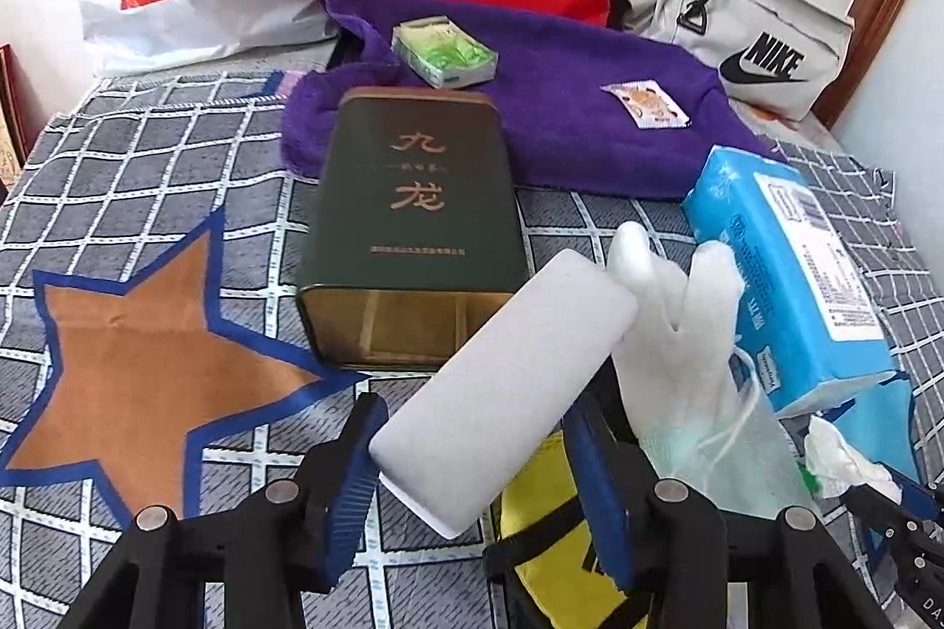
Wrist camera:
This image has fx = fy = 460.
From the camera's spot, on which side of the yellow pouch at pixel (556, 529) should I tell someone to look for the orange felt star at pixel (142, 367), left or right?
left
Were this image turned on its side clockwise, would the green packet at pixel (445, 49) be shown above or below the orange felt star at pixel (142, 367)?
below
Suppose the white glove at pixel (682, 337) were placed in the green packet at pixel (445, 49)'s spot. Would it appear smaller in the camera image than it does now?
yes
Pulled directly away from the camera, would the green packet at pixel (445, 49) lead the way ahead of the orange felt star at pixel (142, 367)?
yes
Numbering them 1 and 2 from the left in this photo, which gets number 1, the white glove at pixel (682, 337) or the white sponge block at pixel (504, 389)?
the white sponge block
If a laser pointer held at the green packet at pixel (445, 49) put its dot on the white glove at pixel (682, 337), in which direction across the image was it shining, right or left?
right
